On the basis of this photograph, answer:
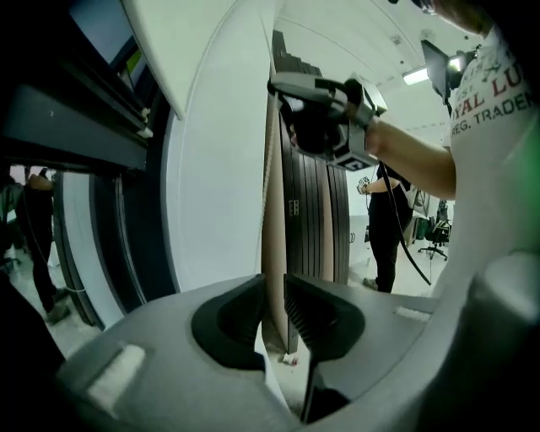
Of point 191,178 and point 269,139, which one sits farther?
point 269,139

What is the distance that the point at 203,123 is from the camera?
270 millimetres

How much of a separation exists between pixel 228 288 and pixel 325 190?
0.59 metres

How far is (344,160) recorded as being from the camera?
0.17m

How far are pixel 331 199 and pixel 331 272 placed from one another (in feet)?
1.33

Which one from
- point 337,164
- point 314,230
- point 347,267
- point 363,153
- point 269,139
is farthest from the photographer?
point 347,267

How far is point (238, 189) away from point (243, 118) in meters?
0.20

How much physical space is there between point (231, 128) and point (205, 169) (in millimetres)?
130

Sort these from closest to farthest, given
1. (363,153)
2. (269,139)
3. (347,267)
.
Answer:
(363,153) < (269,139) < (347,267)

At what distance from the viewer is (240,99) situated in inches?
11.19

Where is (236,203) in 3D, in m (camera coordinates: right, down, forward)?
(-0.091, -0.029, 0.332)

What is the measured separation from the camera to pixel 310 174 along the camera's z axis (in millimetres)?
517

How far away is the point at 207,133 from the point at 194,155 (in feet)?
0.22

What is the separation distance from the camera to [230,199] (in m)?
0.33

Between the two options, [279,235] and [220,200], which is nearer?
[220,200]

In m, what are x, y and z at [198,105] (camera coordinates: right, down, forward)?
(-0.196, -0.295, 0.254)

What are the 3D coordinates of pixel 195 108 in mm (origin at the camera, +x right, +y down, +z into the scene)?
(-203, -286, 253)

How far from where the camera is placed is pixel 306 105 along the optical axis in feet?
0.50

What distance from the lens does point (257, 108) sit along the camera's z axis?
30.3cm

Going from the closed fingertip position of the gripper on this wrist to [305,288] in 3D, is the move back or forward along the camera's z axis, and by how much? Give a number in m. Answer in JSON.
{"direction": "back", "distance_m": 0.036}

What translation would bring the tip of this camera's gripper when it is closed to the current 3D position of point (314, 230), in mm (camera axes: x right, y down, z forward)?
(183, 19, 431)

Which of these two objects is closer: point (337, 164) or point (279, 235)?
point (337, 164)

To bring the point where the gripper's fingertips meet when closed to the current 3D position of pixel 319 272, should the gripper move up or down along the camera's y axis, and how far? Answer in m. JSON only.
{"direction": "down", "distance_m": 0.243}

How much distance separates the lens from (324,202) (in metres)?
0.57

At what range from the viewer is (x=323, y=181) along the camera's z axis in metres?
0.56

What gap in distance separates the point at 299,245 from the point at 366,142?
40.1cm

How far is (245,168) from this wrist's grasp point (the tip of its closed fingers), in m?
0.29
